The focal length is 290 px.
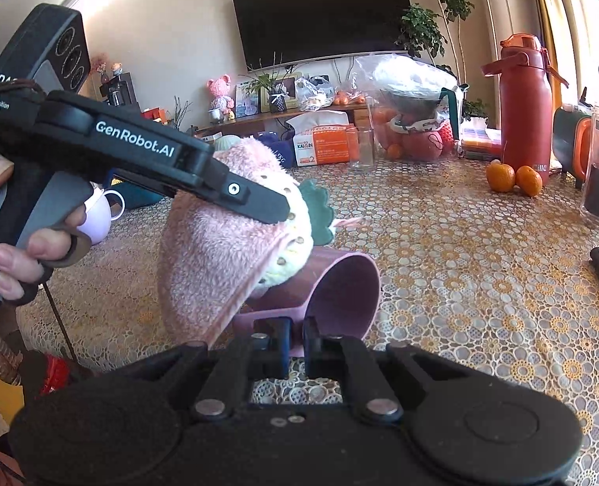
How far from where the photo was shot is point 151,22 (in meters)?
1.802

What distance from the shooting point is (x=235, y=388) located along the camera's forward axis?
6.2 centimetres

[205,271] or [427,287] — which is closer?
[205,271]

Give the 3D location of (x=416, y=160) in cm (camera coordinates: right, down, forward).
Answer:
(23.6, -16.9, 54.5)

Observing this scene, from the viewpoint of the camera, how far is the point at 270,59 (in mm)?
1775

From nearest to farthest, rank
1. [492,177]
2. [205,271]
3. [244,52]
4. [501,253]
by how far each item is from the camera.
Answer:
[205,271] < [501,253] < [492,177] < [244,52]

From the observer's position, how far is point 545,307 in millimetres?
185

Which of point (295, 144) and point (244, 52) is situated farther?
point (244, 52)

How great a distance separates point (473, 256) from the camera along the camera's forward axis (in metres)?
0.266

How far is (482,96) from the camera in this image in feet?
4.585

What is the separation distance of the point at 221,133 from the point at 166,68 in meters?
0.914

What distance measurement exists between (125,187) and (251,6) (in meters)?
1.889

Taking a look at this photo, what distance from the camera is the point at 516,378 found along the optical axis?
0.471ft

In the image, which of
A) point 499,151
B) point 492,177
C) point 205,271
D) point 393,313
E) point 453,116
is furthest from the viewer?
point 499,151

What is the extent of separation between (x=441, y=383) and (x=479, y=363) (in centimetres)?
14.7

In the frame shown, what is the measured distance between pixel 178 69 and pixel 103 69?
3.140ft

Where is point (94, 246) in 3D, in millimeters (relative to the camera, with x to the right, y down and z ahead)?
(-401, 2, 473)

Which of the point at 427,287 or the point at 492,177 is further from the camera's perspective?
the point at 492,177

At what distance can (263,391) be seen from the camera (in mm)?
184

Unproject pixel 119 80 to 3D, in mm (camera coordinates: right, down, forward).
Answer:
(-1696, -1565, 2065)

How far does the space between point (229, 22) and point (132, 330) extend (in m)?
2.341

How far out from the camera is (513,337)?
0.172 meters

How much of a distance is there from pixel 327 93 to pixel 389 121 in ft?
4.087
